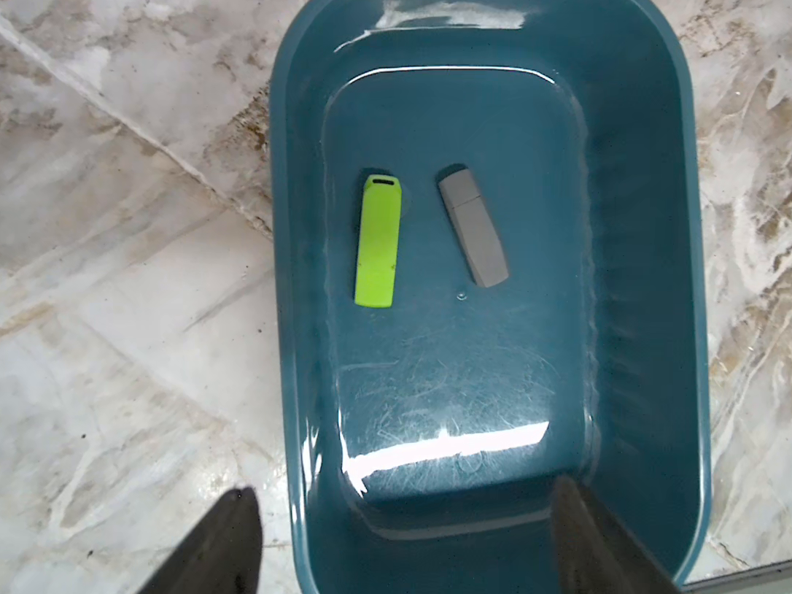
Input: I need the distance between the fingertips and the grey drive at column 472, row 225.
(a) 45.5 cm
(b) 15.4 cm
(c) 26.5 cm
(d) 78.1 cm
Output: (b) 15.4 cm
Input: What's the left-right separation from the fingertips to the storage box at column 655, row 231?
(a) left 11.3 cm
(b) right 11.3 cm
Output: (b) right 11.3 cm
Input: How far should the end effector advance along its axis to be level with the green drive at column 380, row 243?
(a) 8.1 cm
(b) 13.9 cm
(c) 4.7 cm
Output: (b) 13.9 cm
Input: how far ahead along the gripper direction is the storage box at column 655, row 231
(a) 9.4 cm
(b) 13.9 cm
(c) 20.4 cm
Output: (b) 13.9 cm
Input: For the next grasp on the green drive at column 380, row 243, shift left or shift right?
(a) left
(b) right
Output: (a) left
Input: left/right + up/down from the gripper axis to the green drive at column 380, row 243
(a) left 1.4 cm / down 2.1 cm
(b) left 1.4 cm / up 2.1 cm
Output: (a) left 1.4 cm / down 2.1 cm
